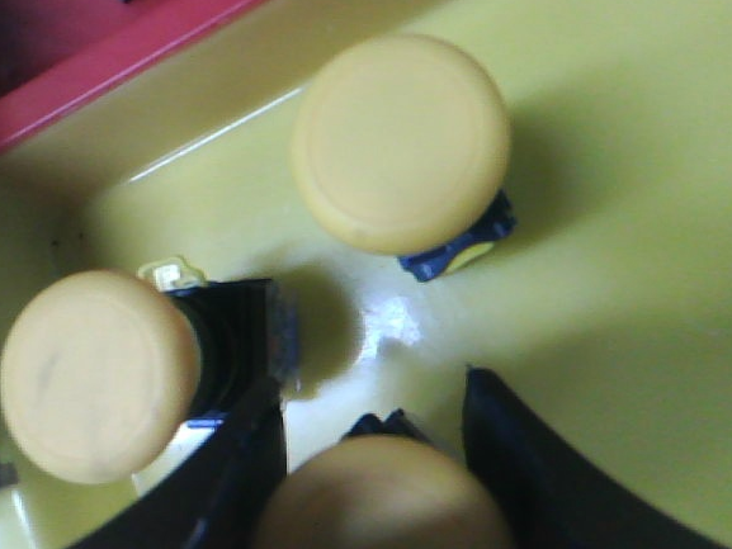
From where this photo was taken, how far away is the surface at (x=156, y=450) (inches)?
4.4

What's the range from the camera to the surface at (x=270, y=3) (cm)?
16.3

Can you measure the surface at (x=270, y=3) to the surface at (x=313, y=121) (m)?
0.072

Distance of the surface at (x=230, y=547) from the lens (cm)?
7.5

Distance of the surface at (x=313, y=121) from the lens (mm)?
109

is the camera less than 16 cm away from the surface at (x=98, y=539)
Yes.

